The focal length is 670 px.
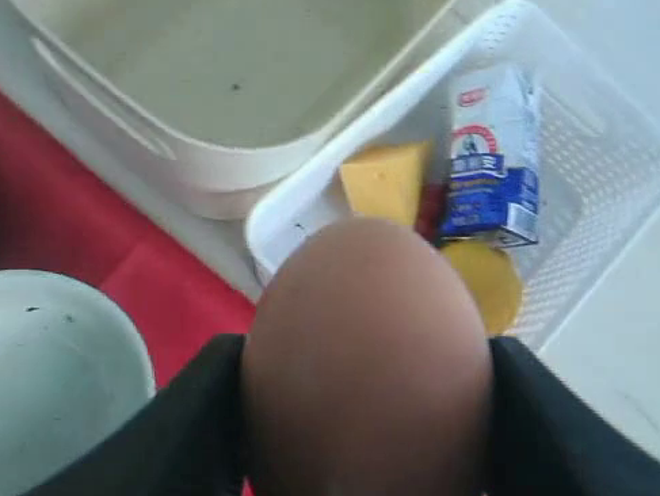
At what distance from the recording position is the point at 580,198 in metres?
0.432

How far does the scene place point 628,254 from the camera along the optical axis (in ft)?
1.440

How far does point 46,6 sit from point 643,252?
391 mm

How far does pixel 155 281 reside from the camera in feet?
1.216

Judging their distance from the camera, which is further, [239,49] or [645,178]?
[239,49]

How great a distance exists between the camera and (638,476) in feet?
0.247

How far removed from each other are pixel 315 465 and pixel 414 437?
0.045ft

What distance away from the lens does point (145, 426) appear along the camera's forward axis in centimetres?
8.8

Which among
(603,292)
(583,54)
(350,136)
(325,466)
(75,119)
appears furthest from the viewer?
(603,292)

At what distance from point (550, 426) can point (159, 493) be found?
48mm

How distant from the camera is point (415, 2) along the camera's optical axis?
450 mm

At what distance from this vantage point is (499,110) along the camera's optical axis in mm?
370

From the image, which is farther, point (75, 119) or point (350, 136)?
point (75, 119)

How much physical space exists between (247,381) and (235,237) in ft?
0.966

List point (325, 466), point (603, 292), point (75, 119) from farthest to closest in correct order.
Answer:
point (603, 292) > point (75, 119) > point (325, 466)

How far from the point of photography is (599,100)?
37.2cm

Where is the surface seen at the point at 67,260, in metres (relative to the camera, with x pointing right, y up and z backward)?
(-0.140, -0.006, -0.367)

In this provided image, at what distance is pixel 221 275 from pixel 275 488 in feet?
0.959

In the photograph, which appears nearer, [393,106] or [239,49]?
[393,106]

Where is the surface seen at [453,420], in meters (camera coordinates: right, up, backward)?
(0.017, -0.024, -0.095)

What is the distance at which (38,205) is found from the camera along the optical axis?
37.2 centimetres

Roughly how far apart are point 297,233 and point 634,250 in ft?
0.743

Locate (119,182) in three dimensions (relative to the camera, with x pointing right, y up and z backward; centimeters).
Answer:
(-12.0, 3.8, -38.9)
